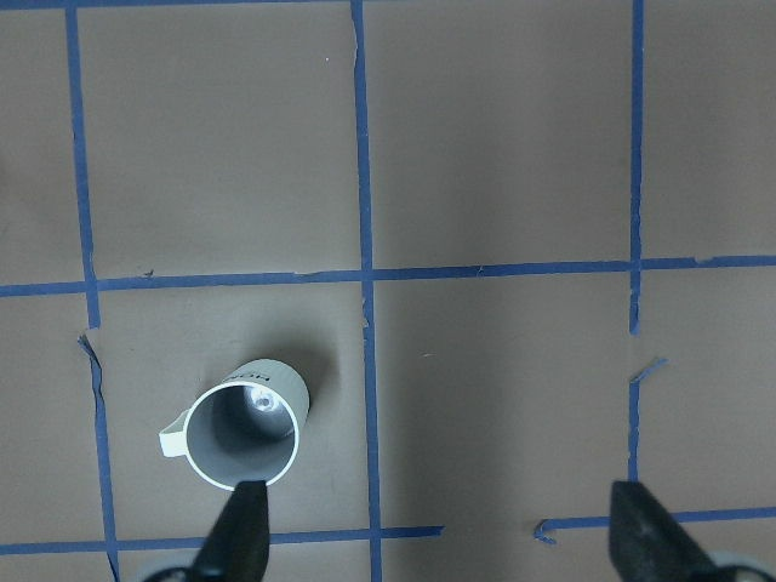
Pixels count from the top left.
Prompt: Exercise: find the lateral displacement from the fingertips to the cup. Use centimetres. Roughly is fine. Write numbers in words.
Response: fifteen centimetres to the left

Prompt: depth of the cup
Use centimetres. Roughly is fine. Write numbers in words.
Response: forty-nine centimetres

